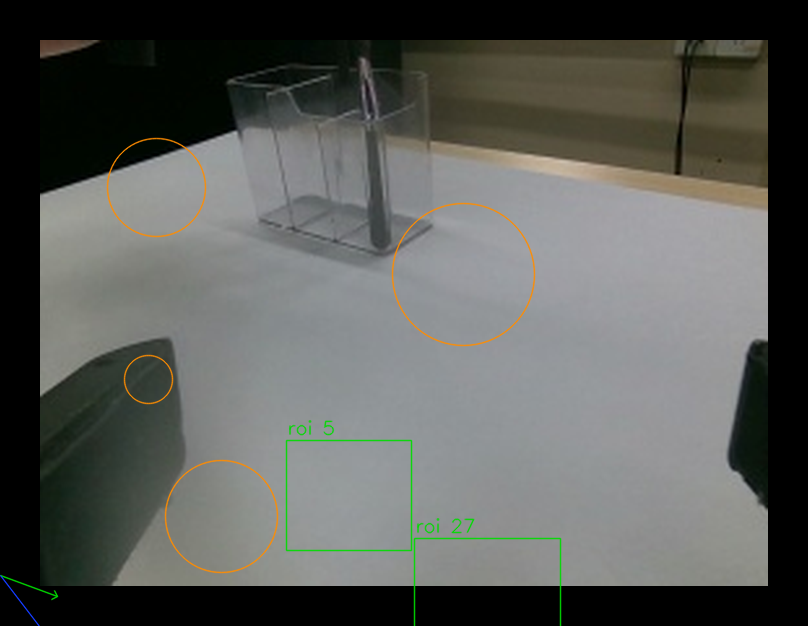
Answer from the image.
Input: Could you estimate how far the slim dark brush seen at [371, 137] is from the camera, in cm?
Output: 32.1 cm
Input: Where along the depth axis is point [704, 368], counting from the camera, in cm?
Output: 24.4 cm
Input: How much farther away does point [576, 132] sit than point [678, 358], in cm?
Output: 125.5 cm
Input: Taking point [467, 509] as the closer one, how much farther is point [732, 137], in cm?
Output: 112.1 cm
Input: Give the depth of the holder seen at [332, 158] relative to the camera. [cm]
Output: 34.3 cm
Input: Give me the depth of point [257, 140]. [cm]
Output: 37.8 cm
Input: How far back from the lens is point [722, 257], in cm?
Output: 32.4 cm
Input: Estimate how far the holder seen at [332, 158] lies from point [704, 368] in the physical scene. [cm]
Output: 23.2 cm
